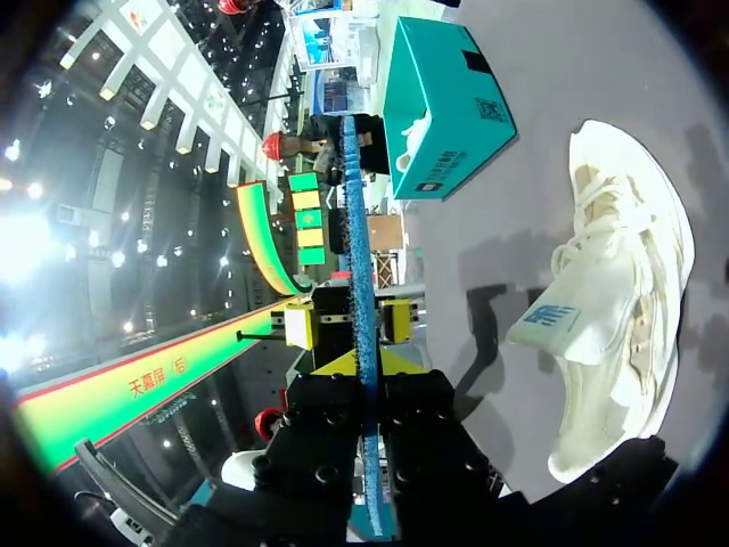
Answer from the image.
- From where this photo was taken, how far away is the point at 180,288 in m?
- Its depth is about 4.47 m.
- Am I right that the point at 289,203 is closer to the camera than the point at 210,317, or not?
- no
- Report the depth value at the point at 499,101. In m, please.
- About 0.27 m.
